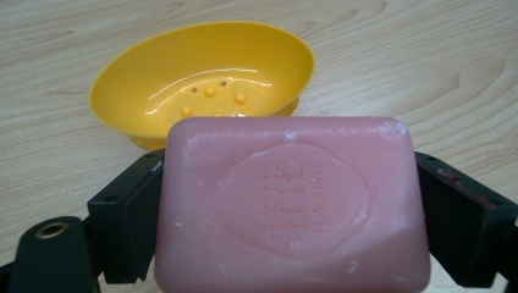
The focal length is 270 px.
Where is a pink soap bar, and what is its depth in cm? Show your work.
Position in the image: (292, 216)
Opposite edges: (160, 205), (420, 205)
Span in pixels = 420 - 160 = 260 px
True span: about 7.3 cm
Distance = focal length * true span / span in pixels = 270 * 7.3 / 260 = 7.6 cm
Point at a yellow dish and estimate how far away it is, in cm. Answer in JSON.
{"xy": [229, 68], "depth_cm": 18.5}
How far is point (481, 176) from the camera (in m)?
0.195
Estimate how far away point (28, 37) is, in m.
0.222
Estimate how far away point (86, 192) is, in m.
0.175
